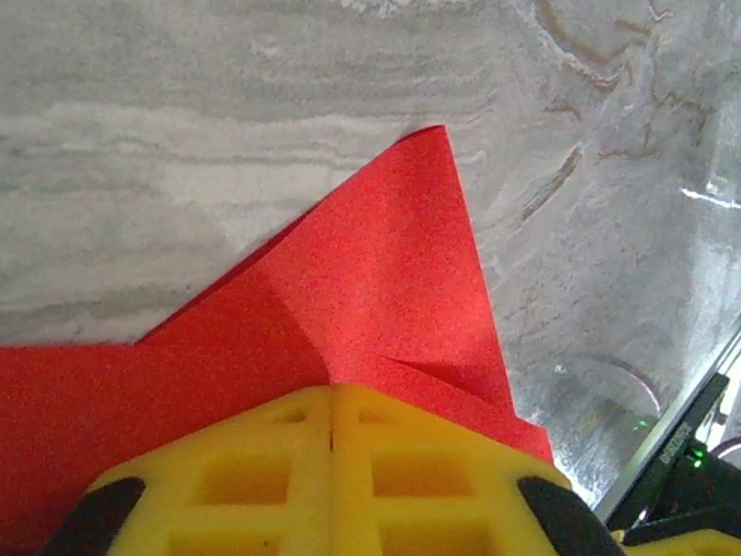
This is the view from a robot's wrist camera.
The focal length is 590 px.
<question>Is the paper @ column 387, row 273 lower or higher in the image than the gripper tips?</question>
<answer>higher</answer>
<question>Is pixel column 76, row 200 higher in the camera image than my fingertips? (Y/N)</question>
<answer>Y</answer>
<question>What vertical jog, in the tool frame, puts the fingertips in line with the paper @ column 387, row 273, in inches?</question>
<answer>up 0.9</answer>
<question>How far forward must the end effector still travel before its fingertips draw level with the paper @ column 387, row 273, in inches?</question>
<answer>0.3</answer>
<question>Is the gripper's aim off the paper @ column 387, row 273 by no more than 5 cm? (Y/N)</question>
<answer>Y</answer>
